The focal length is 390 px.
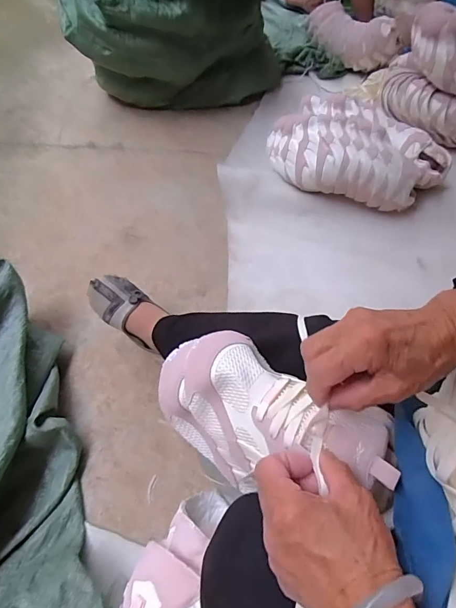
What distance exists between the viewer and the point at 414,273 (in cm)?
84.7

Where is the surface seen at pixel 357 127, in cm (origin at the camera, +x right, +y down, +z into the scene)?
(31.2, -42.3, 88.7)

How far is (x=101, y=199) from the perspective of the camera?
43.10 inches

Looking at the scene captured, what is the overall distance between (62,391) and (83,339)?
11.1 cm

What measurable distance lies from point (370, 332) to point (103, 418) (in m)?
0.610

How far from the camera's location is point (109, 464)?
2.355 feet

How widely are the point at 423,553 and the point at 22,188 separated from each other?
1.270m

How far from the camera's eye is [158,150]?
1195 mm

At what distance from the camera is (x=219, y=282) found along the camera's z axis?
90.0 centimetres

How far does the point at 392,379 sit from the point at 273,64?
4.583 ft

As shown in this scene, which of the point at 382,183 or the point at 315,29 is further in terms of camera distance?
the point at 315,29

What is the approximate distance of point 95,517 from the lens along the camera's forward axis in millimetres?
675

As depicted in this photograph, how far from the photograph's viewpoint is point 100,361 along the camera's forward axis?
2.663ft

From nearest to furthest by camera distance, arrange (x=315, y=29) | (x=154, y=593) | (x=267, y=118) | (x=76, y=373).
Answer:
1. (x=154, y=593)
2. (x=76, y=373)
3. (x=267, y=118)
4. (x=315, y=29)

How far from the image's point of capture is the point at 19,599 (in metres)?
0.561

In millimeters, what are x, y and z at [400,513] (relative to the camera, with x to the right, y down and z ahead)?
(139, 165, 321)

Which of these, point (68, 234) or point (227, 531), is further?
point (68, 234)

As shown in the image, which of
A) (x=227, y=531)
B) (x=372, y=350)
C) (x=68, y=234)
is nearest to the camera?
(x=372, y=350)

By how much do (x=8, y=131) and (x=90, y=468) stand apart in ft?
3.992

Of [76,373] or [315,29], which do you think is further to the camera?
[315,29]

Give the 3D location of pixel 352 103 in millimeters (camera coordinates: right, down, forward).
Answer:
(336, -543, 994)

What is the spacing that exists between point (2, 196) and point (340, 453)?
1222mm

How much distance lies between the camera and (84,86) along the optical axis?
1472mm
